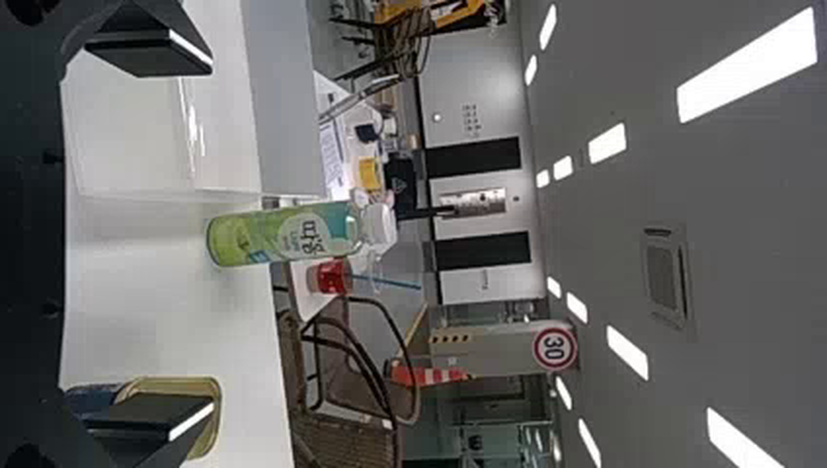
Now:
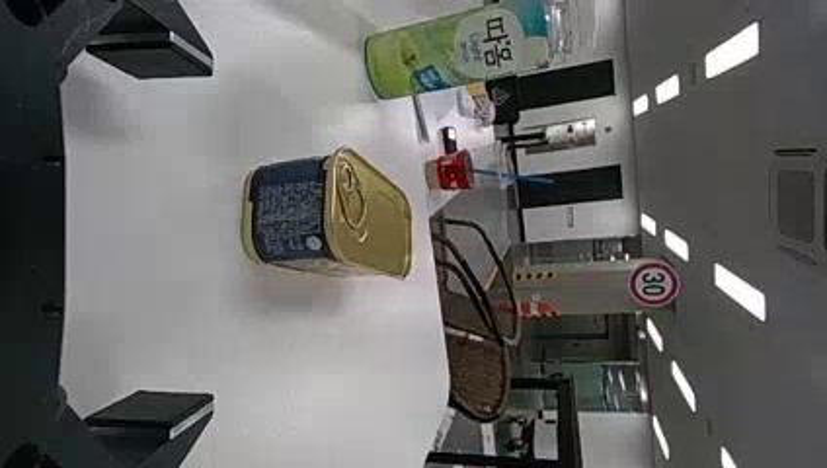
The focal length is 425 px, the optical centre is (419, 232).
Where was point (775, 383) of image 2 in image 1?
[660, 438]
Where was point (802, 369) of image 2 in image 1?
[678, 424]
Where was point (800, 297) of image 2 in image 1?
[672, 358]
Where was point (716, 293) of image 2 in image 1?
[610, 354]
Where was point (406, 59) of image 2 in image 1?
[241, 244]
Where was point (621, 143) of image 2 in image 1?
[528, 211]
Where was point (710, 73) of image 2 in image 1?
[593, 159]
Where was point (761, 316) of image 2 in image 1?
[645, 375]
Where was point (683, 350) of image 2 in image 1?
[589, 408]
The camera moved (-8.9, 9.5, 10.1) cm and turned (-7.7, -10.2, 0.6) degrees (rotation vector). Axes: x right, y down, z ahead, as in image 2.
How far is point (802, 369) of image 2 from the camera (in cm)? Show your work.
Same point in image 1: (678, 424)
Lens distortion: small
Corrected for the turn = (678, 424) rotated by (7.7, 10.2, -0.6) degrees = (779, 376)
Shift in x = 779 - 802 = -23 px
Pixels from centre = 779 - 419 = 360 px
Depth = (focal length · move right - pixels from centre · move ahead) / shift = (425 · (-8.9) - 360 · 10.1) / (-23) = (-3782.5 - 3636) / (-23) = -7418.5 / (-23) = 322.5 cm
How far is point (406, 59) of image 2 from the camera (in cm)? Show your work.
Same point in image 1: (241, 244)
Lens distortion: small
Corrected for the turn = (241, 244) rotated by (7.7, 10.2, -0.6) degrees = (324, 189)
Shift in y = 189 - 59 = 130 px
Pixels from centre = 189 - 232 = -43 px
Depth = (focal length · move down - pixels from centre · move ahead) / shift = (425 · 9.5 - (-43) · 10.1) / 130 = (4037.5 - (-434.3)) / 130 = 4471.8 / 130 = 34.4 cm
